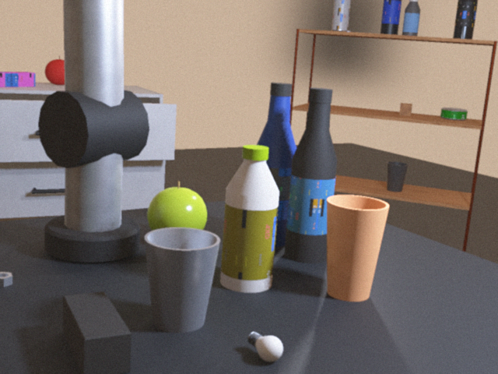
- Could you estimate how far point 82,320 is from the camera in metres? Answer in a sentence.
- It's 0.558 metres away.
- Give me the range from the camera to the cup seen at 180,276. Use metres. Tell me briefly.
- Depth: 0.609 metres.
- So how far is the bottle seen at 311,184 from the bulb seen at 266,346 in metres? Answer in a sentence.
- My estimate is 0.307 metres.
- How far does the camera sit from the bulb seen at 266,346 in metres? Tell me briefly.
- Close to 0.576 metres.
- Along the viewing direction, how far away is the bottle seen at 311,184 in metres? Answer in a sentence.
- It's roughly 0.837 metres from the lens.
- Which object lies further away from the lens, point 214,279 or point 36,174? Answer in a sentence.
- That's point 36,174.
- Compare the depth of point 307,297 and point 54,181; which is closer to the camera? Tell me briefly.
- Closer: point 307,297
